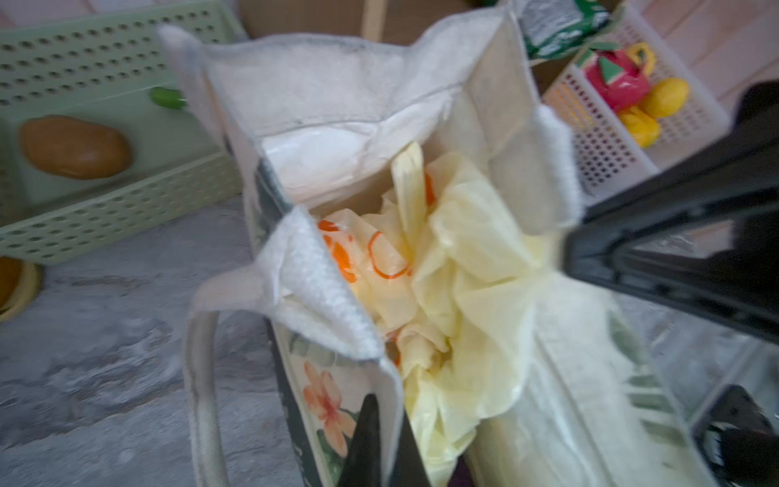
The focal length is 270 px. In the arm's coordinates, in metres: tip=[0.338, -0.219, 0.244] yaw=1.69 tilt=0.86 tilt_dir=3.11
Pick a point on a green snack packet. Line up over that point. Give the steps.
Green snack packet: at (558, 24)
Going straight down, the gripper lands at: (343, 381)
Error right in the image ≈ 0.166 m
Error up in the image ≈ 0.275 m
Image right, in the arm's axes = (cos(yaw), sin(yaw)) = (cos(1.69), sin(1.69)) = (-0.119, 0.993)
Image up, in the arm's axes = (-sin(yaw), cos(yaw)) = (-0.993, -0.119)
Move = error right × image right + error up × image up = 0.166 × (-0.119, 0.993) + 0.275 × (-0.993, -0.119) = (-0.293, 0.132) m
New position = tip + move = (0.338, -0.219) + (-0.293, 0.132) = (0.045, -0.087) m
Length of the move = √((-0.293)² + 0.132²) = 0.321 m
Lined up already (within 0.02 m)? 0.321 ≥ 0.02, so no
